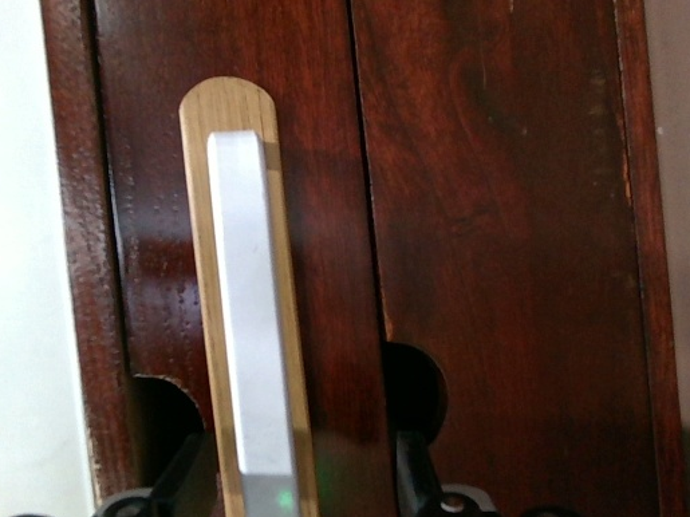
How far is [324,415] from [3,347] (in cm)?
9.7

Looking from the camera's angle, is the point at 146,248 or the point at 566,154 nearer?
the point at 146,248

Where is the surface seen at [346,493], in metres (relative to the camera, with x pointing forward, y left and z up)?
(0.164, 0.000, -0.075)

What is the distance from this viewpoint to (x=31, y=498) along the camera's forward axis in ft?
0.495

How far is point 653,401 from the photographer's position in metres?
0.183

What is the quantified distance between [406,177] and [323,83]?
3.9 centimetres

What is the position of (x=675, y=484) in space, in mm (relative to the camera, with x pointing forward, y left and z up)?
(185, -118, -80)

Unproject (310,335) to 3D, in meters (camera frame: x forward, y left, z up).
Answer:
(0.159, 0.011, -0.024)

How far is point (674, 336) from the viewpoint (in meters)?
0.184

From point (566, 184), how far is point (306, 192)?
87 mm

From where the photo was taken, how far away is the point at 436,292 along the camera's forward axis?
0.553ft

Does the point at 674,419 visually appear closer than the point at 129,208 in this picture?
No

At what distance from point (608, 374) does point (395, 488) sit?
0.083m

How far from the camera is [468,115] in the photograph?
168 millimetres

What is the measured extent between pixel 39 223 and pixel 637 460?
0.211 m

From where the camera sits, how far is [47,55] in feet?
0.488

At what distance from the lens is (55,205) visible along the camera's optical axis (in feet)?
0.493

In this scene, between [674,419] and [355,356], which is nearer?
[355,356]

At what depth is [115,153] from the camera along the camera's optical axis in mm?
152

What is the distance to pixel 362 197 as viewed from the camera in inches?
6.40

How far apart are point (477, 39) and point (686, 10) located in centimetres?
6.6
